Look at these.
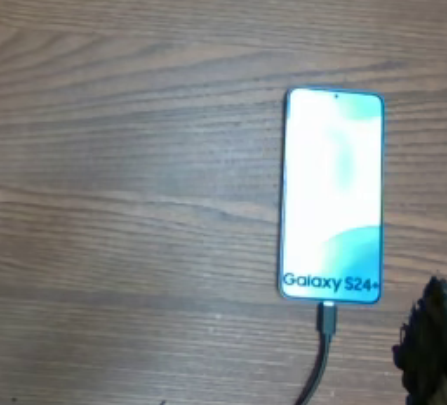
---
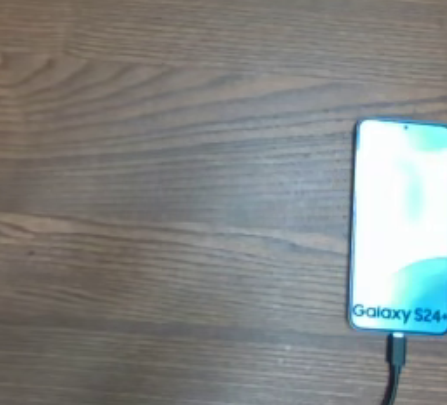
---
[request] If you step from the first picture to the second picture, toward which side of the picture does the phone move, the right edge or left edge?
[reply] right edge
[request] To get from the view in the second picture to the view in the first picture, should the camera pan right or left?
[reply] right
